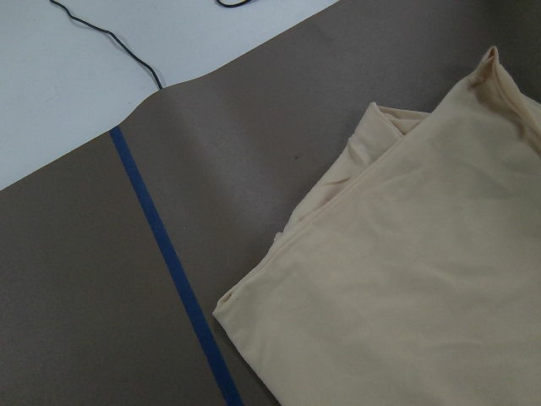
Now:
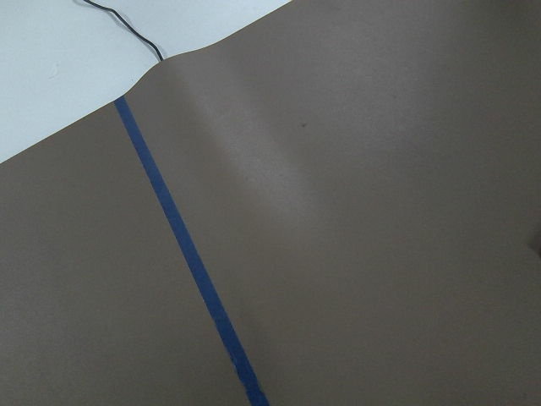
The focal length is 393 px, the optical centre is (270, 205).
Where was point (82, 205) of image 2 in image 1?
[76, 237]
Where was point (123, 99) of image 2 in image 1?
[118, 129]
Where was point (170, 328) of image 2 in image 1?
[162, 364]
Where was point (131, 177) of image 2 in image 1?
[125, 209]
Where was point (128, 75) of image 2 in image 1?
[125, 98]
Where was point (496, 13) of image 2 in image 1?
[488, 44]
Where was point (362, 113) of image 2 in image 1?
[354, 146]
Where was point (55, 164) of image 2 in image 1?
[50, 195]
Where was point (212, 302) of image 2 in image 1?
[204, 338]
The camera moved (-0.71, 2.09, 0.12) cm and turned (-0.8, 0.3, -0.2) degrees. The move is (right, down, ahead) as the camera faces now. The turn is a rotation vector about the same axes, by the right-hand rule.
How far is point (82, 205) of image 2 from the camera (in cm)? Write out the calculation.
In image 1: (76, 237)
Lens distortion: small
Corrected for the turn = (76, 237) rotated by (0.8, -0.3, 0.2) degrees = (74, 231)
Parallax in y = 231 − 205 = 26 px
Pixels from centre = 231 − 205 = 26 px
Depth = (focal length × move down − pixels from centre × move ahead) / parallax = (393 × 2.09 − 26 × 0.12) / 26 = (821.37 − 3.12) / 26 = 818.25 / 26 = 31.5 cm
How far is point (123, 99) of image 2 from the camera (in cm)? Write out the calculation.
In image 1: (118, 129)
Lens distortion: small
Corrected for the turn = (118, 129) rotated by (0.8, -0.3, 0.2) degrees = (115, 123)
Parallax in y = 123 − 99 = 24 px
Pixels from centre = 123 − 205 = -82 px
Depth = (focal length × move down − pixels from centre × move ahead) / parallax = (393 × 2.09 − (-82) × 0.12) / 24 = (821.37 − (-9.84)) / 24 = 831.21 / 24 = 34.6 cm
